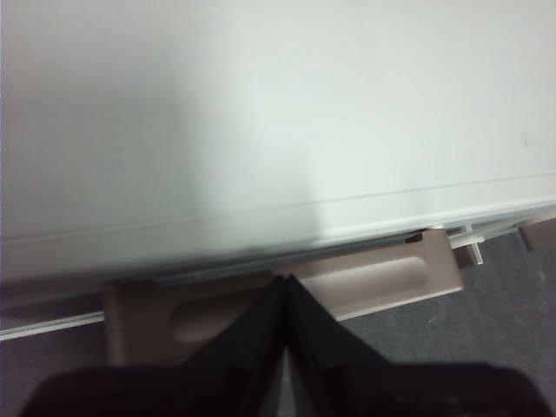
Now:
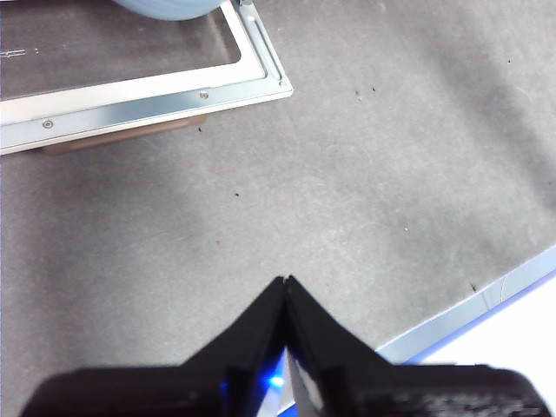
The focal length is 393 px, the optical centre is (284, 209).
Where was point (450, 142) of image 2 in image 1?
out of view
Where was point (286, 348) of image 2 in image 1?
on the gripper
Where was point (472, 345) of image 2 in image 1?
out of view
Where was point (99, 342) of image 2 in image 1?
out of view
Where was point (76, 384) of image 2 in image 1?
on the gripper
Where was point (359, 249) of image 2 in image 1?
out of view
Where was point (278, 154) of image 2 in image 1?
out of view
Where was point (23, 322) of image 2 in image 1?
out of view
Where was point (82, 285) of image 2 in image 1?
out of view
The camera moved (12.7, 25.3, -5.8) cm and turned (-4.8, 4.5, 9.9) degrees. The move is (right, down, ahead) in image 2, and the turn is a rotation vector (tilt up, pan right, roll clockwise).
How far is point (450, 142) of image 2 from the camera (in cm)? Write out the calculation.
Same point in image 1: out of view, so can't triangulate
Depth by eye ≈ 48.3 cm
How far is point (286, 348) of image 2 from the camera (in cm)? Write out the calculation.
Same point in image 1: it moves with the camera, so can't triangulate
Depth by eye ≈ 11.7 cm
